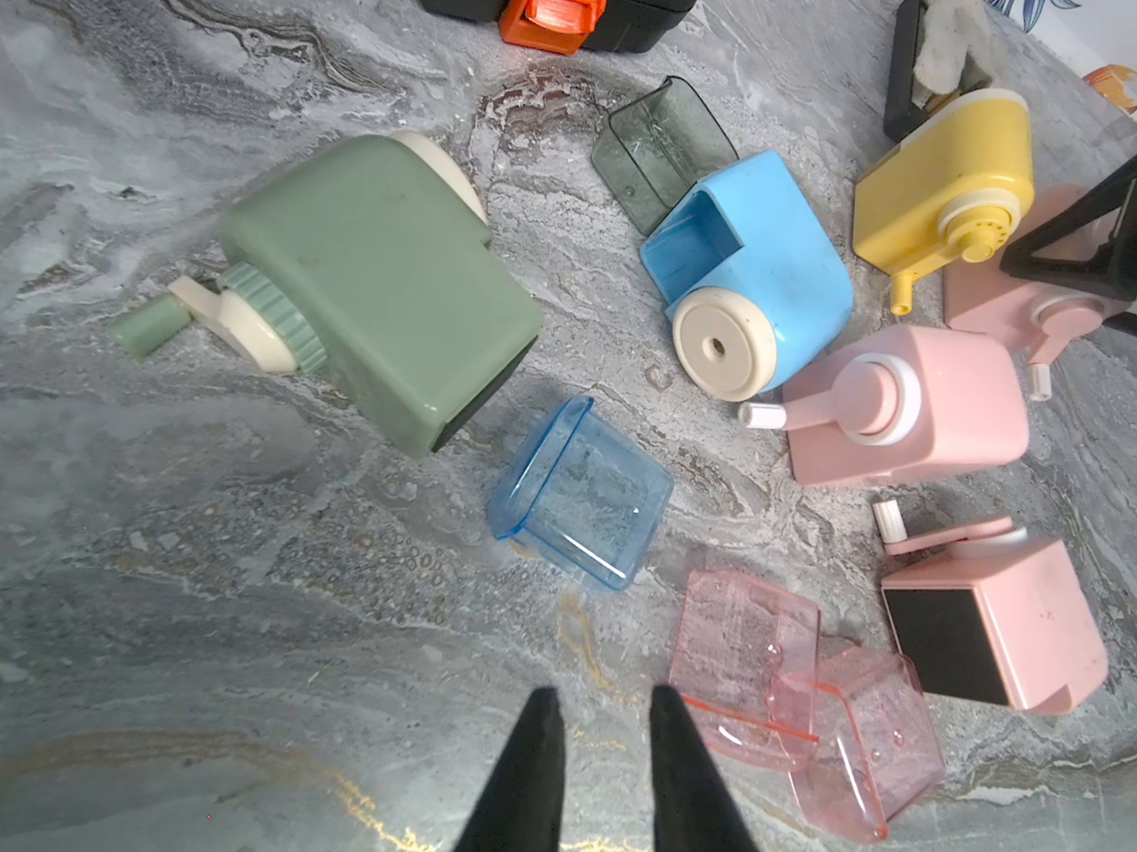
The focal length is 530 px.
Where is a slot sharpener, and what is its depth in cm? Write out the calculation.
Pixel: (1011, 616)
Edges: (976, 701), (1000, 517)
Size in pixels = √((1000 - 976)² + (701 - 517)²) = 186 px
Real size ≈ 8.5 cm
Depth = focal length × real size / size in pixels = 530 × 8.5 / 186 = 24.2 cm
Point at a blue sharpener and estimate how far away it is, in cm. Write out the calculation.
Pixel: (755, 271)
Edges: (690, 189), (796, 372)
Size in pixels = √((796 - 690)² + (372 - 189)²) = 211 px
Real size ≈ 8.2 cm
Depth = focal length × real size / size in pixels = 530 × 8.2 / 211 = 20.6 cm
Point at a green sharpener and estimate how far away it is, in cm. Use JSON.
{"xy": [383, 289], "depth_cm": 14.7}
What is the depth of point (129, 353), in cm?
16.3
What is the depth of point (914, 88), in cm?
35.8
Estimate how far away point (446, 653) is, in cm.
18.2
